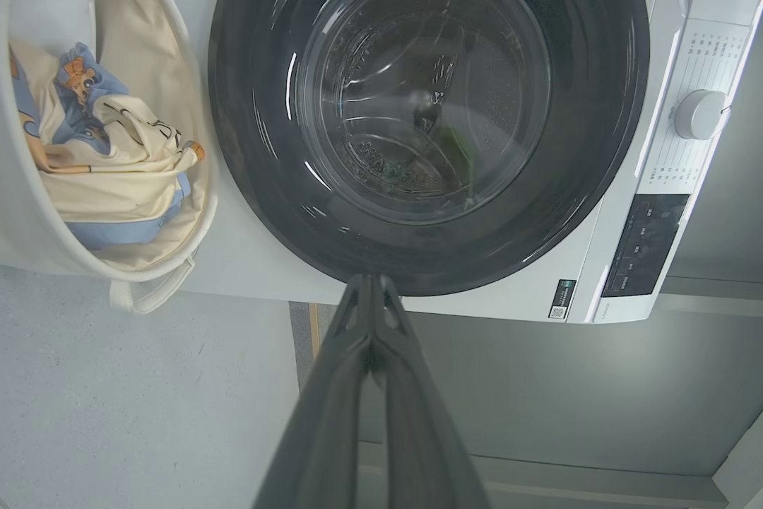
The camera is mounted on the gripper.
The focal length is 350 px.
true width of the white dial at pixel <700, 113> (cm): 5.3
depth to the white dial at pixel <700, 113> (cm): 38.5
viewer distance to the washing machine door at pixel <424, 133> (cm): 46.8
